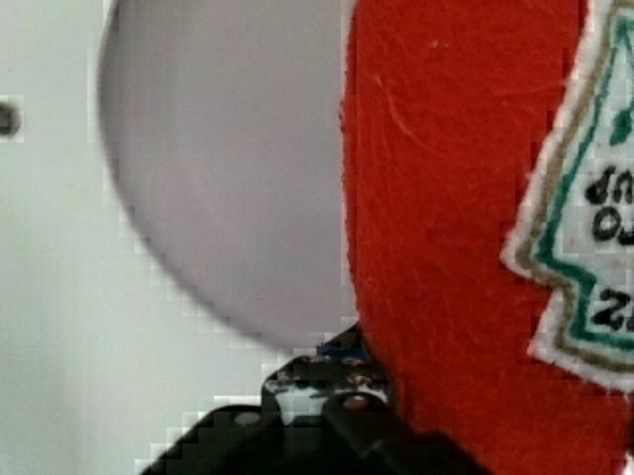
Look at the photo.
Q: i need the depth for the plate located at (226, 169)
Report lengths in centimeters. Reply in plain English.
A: The range from the camera to the plate located at (226, 169) is 28.9 cm.
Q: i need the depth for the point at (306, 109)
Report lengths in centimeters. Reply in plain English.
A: The scene depth at the point at (306, 109) is 28.6 cm.
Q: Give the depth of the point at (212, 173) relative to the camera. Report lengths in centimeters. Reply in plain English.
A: The point at (212, 173) lies at roughly 29.0 cm from the camera.
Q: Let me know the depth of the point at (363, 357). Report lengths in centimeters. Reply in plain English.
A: In camera coordinates, the point at (363, 357) has a depth of 13.4 cm.
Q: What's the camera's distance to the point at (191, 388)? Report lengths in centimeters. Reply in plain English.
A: From the viewpoint of this photo, the point at (191, 388) is 28.8 cm away.
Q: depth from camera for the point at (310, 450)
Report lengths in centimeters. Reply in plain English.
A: Along the camera's viewing axis, the point at (310, 450) is 10.4 cm out.
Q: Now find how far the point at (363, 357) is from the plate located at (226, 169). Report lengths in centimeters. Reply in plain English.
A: The point at (363, 357) lies at a distance from the plate located at (226, 169) of about 17.4 cm.
